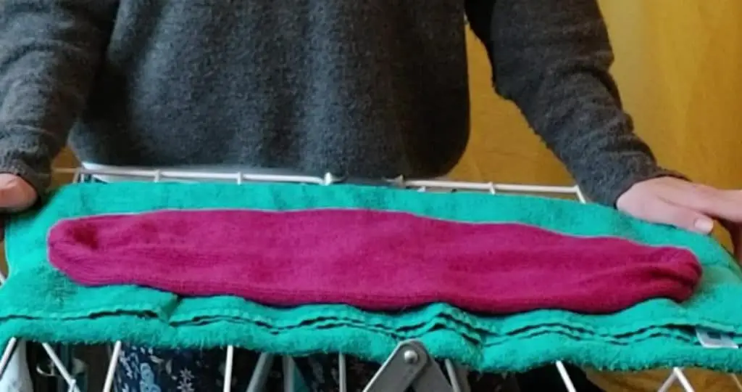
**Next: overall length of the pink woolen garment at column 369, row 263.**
1.9 feet

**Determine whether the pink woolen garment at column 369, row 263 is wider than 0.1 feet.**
Yes

